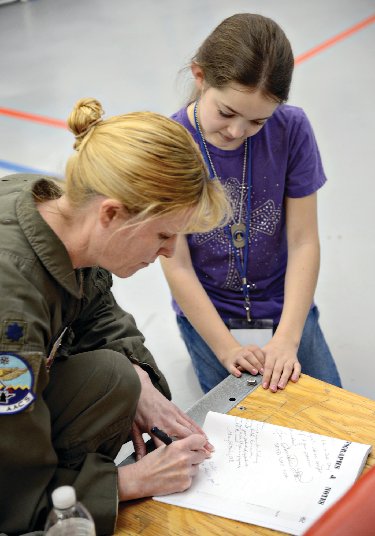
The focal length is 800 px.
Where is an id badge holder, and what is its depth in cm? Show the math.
Position in the image: (252, 330)
Edges: (229, 329), (273, 332)
Size in pixels = √((273 - 229)² + (332 - 329)²) = 44 px
True size ≈ 9.0 cm
Distance = focal length · true size / size in pixels = 800 · 9.0 / 44 = 163.6 cm
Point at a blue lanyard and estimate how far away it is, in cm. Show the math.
Position in the image: (229, 234)
Edges: (197, 100), (248, 321)
Size in pixels = √((248 - 197)² + (321 - 100)²) = 227 px
True size ≈ 37.7 cm
Distance = focal length · true size / size in pixels = 800 · 37.7 / 227 = 132.9 cm
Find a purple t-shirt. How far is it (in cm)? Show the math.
Position in the image: (267, 212)
Edges: (227, 318), (286, 106)
Size in pixels = √((286 - 227)² + (318 - 106)²) = 220 px
True size ≈ 35.8 cm
Distance = focal length · true size / size in pixels = 800 · 35.8 / 220 = 130.2 cm
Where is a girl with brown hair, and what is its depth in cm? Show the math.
Position in the image: (261, 211)
Edges: (245, 13), (263, 386)
Size in pixels = √((263 - 245)² + (386 - 13)²) = 373 px
True size ≈ 59.9 cm
Distance = focal length · true size / size in pixels = 800 · 59.9 / 373 = 128.5 cm
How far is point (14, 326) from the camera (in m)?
0.891
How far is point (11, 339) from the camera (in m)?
0.889
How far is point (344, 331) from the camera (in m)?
1.657
